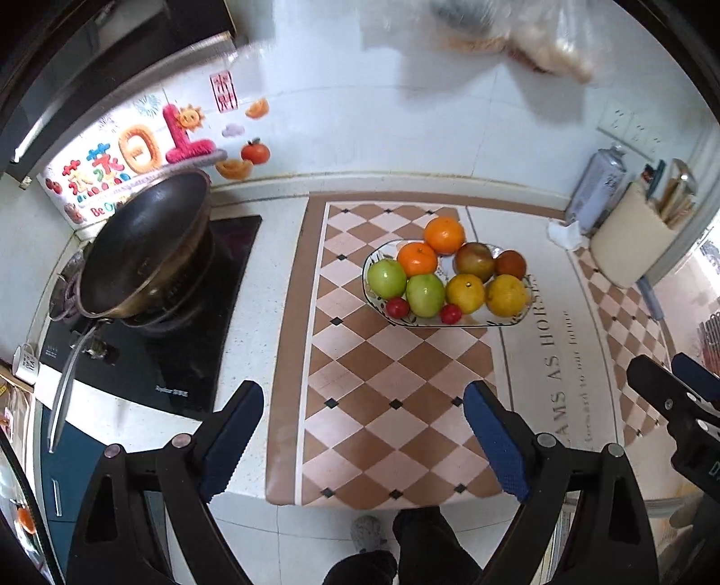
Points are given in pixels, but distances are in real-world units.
From the spot at [397, 160] to the spot at [362, 288] it is 0.276 meters.
Weighing the spot at [405, 110] against the spot at [397, 160] for camera distance, the nearer is the spot at [405, 110].
The range from the camera to the spot at [362, 288] is 0.429 meters.
Measured from the camera, the spot at [539, 330] is 0.384 meters away.
In this image, the depth of the spot at [546, 318] is roughly 0.394 meters.
The depth at the spot at [232, 348] is 0.382 meters.
The spot at [185, 223] is at a depth of 0.408 meters.
